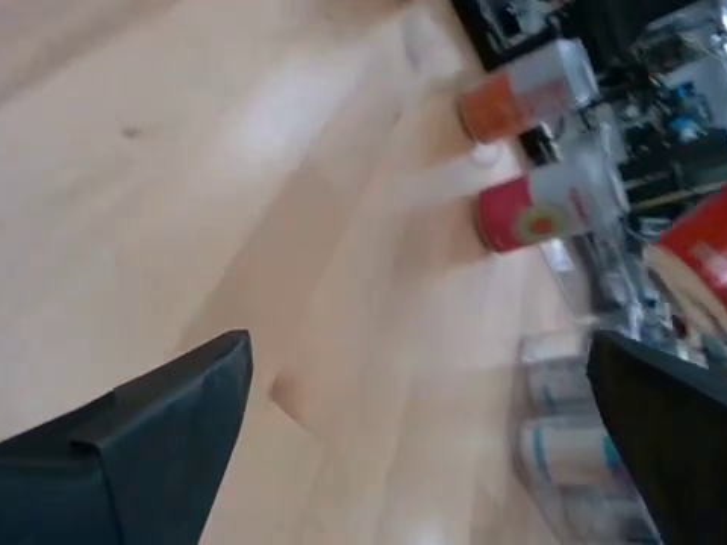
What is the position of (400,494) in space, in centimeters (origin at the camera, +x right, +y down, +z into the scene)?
(2.1, 12.3, 27.2)

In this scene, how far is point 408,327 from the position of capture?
1.055ft

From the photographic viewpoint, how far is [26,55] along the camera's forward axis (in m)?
0.17

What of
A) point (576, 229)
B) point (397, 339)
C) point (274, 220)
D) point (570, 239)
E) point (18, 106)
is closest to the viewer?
point (18, 106)

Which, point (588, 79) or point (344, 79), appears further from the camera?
point (588, 79)

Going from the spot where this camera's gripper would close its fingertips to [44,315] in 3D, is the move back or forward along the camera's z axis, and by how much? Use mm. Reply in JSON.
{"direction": "forward", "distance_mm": 46}

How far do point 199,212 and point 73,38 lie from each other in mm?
78

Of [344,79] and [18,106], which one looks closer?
[18,106]

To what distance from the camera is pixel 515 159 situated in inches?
25.18

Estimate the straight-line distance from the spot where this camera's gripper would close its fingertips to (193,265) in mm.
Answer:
128

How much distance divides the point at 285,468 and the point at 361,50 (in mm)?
298

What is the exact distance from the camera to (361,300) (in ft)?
0.95

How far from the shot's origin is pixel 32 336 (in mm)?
151

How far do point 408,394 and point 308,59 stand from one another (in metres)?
0.22

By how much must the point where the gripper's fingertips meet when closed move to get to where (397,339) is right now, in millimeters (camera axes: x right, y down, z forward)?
(8, 24, 199)

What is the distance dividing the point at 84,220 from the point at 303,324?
0.357ft

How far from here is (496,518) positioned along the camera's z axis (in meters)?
0.35

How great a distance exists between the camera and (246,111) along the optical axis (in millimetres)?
252

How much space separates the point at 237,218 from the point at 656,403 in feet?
0.61

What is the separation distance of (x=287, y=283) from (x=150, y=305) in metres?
0.07

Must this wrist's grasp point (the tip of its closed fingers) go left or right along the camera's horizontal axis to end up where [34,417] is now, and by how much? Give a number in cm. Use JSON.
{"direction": "left", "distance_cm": 11.0}

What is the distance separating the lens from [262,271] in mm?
233

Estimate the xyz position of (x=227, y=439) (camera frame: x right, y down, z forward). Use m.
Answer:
(-0.026, 0.032, 0.094)

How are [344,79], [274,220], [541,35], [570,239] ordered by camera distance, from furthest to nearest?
[570,239] > [541,35] > [344,79] > [274,220]

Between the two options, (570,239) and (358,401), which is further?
(570,239)

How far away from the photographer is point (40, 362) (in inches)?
5.94

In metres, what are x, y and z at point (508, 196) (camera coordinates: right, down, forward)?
(0.130, -0.069, 0.437)
